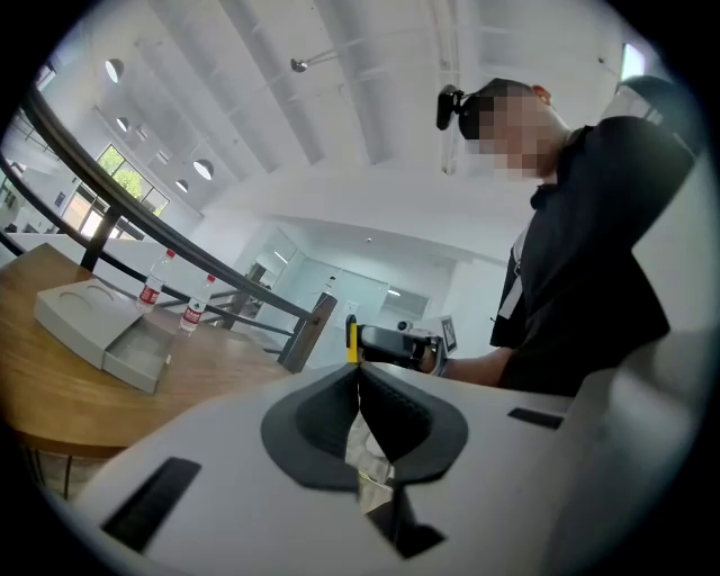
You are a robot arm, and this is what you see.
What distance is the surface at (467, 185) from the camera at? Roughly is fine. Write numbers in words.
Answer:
One hundred seventy-seven centimetres
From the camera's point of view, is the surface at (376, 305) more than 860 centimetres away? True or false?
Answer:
False
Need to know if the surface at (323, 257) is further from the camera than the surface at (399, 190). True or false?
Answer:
True
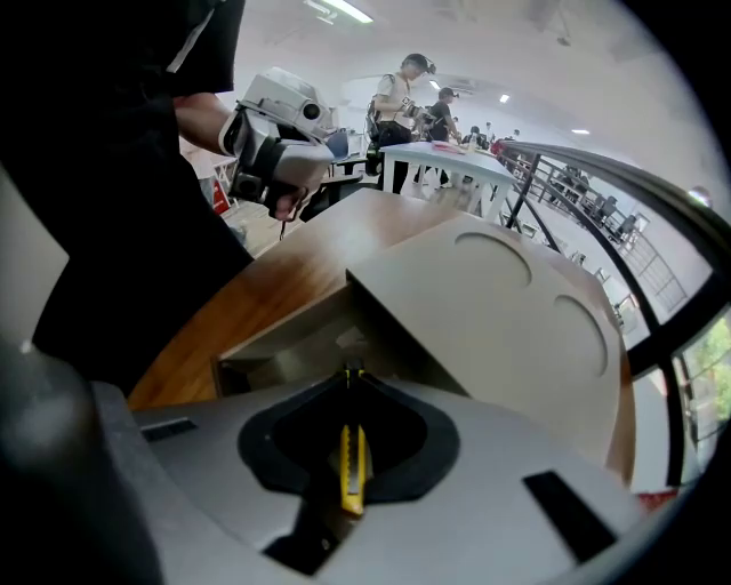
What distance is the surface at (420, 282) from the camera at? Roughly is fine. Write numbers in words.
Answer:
Twelve centimetres
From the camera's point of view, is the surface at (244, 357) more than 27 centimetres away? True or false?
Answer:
False
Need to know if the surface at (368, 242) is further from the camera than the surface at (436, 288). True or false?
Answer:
True
